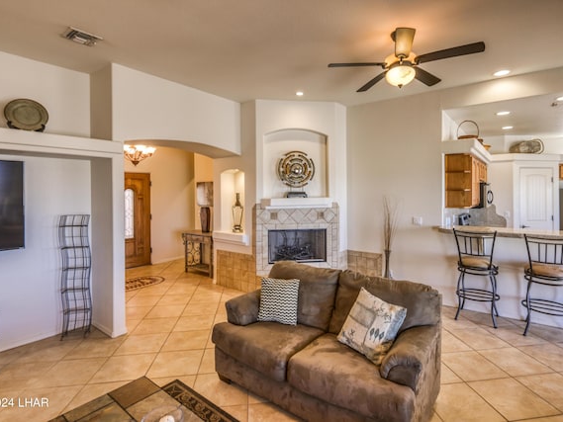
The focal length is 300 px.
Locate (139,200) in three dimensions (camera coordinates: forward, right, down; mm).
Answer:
(7016, -3237, -246)

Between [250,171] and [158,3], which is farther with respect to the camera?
[250,171]

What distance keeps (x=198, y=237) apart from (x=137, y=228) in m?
1.75

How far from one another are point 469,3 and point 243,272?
441 cm

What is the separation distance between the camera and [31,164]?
3.43m

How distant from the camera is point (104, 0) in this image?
2.40 meters

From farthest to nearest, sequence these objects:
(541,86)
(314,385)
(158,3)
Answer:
(541,86) > (158,3) > (314,385)

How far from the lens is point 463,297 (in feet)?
12.7

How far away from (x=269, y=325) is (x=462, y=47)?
2798mm

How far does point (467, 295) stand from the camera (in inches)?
160

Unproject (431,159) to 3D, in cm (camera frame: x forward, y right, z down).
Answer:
(433, 222, -76)

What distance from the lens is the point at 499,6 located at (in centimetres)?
234

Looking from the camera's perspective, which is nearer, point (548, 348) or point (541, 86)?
point (548, 348)

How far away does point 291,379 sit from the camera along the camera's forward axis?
208 cm

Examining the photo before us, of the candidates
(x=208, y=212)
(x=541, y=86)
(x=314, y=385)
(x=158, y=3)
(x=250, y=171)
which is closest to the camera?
(x=314, y=385)

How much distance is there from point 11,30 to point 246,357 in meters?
3.56

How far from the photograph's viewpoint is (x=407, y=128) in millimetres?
4541

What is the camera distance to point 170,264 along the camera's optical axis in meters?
7.24

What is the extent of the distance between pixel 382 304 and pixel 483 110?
11.9 ft

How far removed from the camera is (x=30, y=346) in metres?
3.37

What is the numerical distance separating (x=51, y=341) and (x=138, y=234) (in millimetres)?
3708

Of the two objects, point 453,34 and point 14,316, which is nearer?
point 453,34

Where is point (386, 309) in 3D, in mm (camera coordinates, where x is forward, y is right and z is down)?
(2176, 773, 728)
